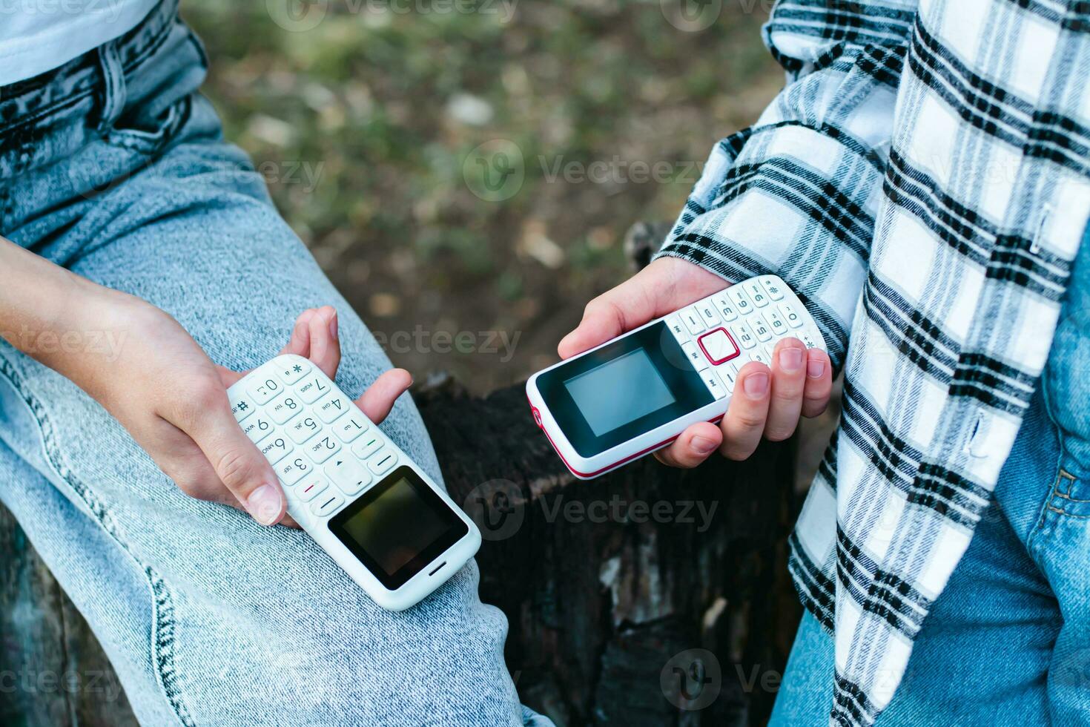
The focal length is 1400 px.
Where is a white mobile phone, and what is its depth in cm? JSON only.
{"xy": [662, 375], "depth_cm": 54.0}
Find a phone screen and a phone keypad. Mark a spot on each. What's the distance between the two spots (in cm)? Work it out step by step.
Phone screen: at (623, 389), depth ≈ 53.6 cm
Phone keypad: at (313, 435), depth ≈ 52.5 cm
Difference in the image plane ≈ 11.8 cm
Depth difference = 53.6 − 52.5 = 1.1 cm
Total distance = √(difference in the image plane² + depth difference²) = √(11.8² + 1.1²) = 11.9 cm
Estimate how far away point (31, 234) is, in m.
0.55
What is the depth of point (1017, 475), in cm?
48.9
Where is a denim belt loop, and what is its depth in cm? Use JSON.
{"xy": [111, 85], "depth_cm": 55.4}
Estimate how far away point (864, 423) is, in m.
0.51
